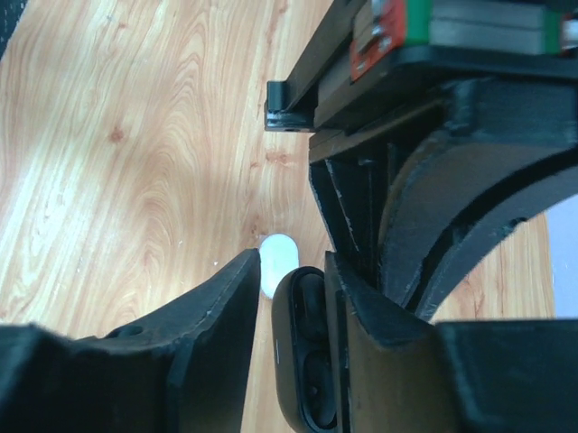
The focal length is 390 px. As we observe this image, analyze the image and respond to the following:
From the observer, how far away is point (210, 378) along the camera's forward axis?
0.085 metres

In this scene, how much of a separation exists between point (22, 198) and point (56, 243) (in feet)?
0.167

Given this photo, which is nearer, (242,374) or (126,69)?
(242,374)

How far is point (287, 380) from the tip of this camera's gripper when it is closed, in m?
0.048

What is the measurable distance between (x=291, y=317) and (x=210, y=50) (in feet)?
1.291

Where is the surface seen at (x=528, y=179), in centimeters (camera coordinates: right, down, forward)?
(4.9, -0.8, 7.7)

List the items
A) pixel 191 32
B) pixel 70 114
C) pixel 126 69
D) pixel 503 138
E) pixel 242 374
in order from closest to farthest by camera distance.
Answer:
pixel 503 138
pixel 242 374
pixel 70 114
pixel 126 69
pixel 191 32

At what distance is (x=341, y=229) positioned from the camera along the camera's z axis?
13.7cm

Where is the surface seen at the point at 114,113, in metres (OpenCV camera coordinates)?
(-0.178, -0.106, 0.403)

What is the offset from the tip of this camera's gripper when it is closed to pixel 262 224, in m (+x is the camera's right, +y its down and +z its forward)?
(-0.030, -0.009, 0.271)

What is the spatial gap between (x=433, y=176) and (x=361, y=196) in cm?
5.6

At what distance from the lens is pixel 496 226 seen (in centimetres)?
9.8

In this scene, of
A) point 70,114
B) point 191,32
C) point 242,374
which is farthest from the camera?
point 191,32

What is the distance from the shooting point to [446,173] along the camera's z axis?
71 millimetres

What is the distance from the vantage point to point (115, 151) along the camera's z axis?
0.393 m

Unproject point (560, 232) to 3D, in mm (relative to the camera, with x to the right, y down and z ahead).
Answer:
(392, 23, 536)

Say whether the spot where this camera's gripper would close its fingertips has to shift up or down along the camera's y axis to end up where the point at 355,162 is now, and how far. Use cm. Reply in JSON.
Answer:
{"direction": "up", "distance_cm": 3.5}

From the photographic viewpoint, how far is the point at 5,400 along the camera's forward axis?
0.035 m

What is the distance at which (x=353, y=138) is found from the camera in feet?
0.336

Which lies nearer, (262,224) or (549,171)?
(549,171)

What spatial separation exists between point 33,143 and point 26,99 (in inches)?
1.83

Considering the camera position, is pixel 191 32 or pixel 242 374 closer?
pixel 242 374

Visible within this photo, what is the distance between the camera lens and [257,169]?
0.436 meters

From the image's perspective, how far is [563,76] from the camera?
58 millimetres

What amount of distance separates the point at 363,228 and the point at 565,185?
0.203 feet

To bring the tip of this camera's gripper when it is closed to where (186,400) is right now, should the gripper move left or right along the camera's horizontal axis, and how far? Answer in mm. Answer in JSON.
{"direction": "left", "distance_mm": 20}

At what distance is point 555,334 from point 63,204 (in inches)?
16.01
